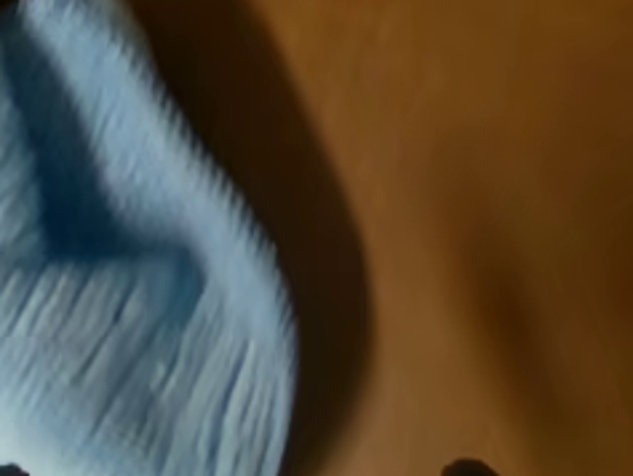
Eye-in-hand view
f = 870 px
Point (x=148, y=169) lies at roughly 0.178 meters from the camera.
Measured from the camera, point (x=335, y=180) is 0.176 meters away.
Going straight from point (x=215, y=94) to point (x=377, y=316) covers 0.057 meters.
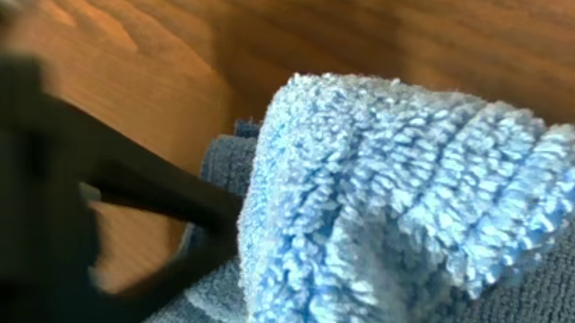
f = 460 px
Point (x=235, y=105) lies at roughly 0.211 meters from the camera.
Measured from the camera, point (x=568, y=292) is 0.125 meters away.
Going straight from point (x=351, y=72) to point (x=122, y=25) covers 0.143 meters.
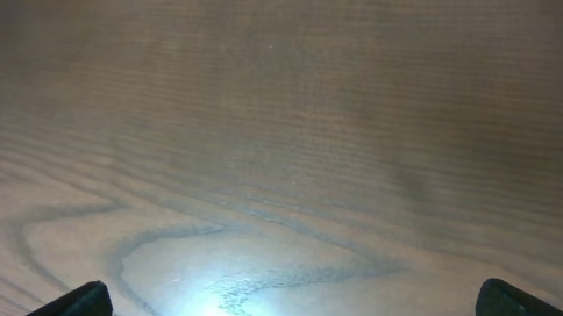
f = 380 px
Point (x=411, y=100) lies at roughly 0.236 meters from the camera.
Measured from the camera, point (x=311, y=29) is 0.263 meters away.
Going straight from point (x=411, y=100) to point (x=430, y=271) covers 0.104 meters.
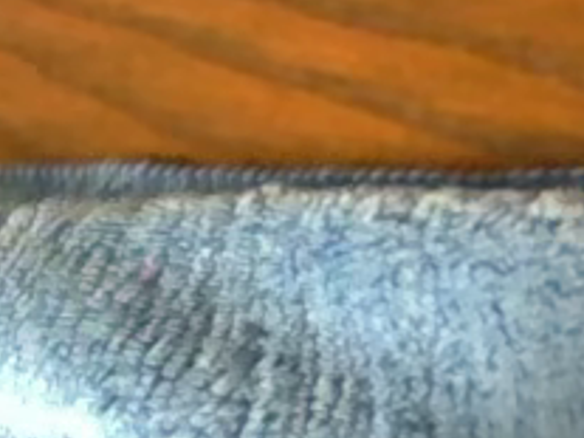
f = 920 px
Point (x=266, y=363) lies at roughly 0.120 meters from the camera.
Measured from the camera, point (x=179, y=170) is 0.156 meters away.
Going straight from point (x=179, y=170) to point (x=311, y=261) covers 0.043 meters.
